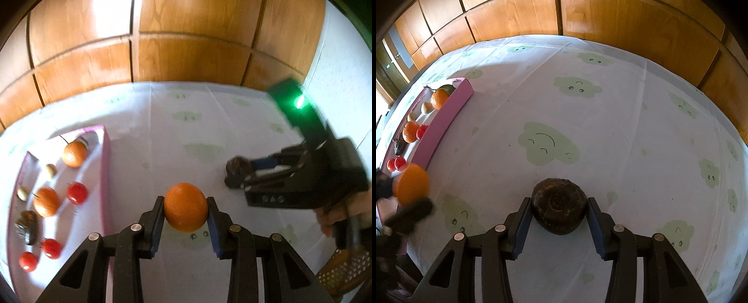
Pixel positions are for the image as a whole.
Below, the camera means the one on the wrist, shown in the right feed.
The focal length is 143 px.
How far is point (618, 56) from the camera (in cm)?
20.9
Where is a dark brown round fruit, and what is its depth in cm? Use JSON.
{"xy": [559, 205], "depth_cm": 10.2}
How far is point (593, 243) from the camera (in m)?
0.108
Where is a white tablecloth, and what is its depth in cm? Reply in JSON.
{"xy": [585, 121], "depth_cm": 15.3}
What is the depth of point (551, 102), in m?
0.165
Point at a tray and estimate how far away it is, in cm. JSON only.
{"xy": [446, 121], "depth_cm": 14.9}
